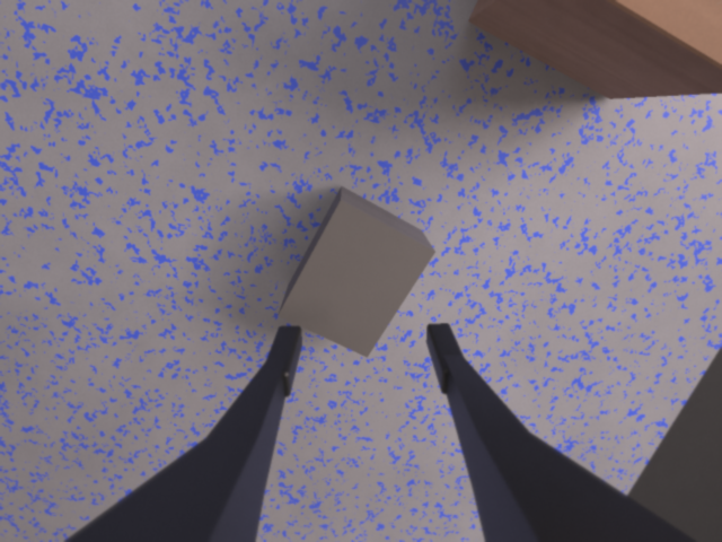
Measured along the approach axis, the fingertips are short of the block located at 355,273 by 2.3 centimeters.
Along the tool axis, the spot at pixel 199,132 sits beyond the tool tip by 4.8 centimeters.
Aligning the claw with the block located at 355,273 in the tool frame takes 0.2 centimeters left and 1.0 centimeters up.
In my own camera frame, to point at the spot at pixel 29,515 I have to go down.
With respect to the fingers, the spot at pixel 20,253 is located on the left.
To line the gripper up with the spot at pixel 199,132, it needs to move 5.7 centimeters left.
